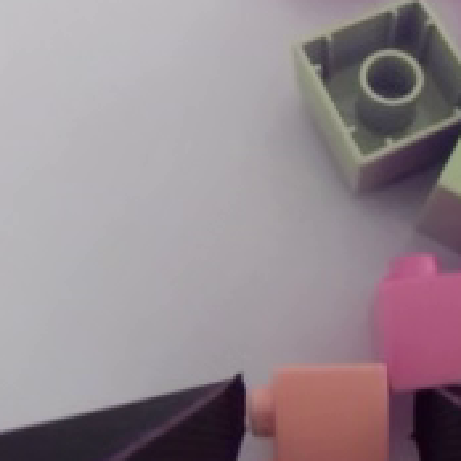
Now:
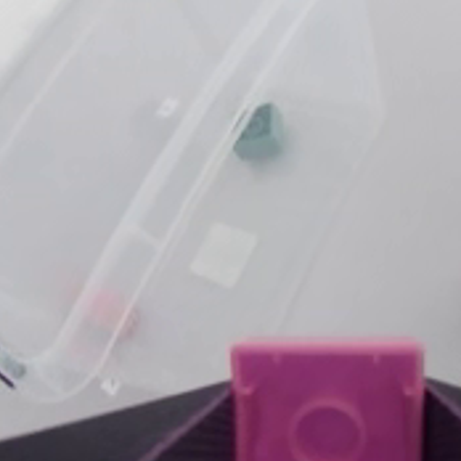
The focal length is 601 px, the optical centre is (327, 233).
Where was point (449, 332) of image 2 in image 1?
[174, 82]
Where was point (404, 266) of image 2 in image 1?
out of view
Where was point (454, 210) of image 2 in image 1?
out of view
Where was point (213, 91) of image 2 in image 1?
out of view
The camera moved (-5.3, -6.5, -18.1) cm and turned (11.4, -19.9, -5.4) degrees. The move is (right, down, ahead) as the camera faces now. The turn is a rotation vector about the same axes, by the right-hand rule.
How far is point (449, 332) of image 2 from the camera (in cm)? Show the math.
In image 1: (174, 82)
Lens distortion: too large to triangulate
Estimated depth ≈ 33.3 cm
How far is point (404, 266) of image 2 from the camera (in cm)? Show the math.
In image 1: out of view, so can't triangulate
Estimated depth ≈ 36.0 cm
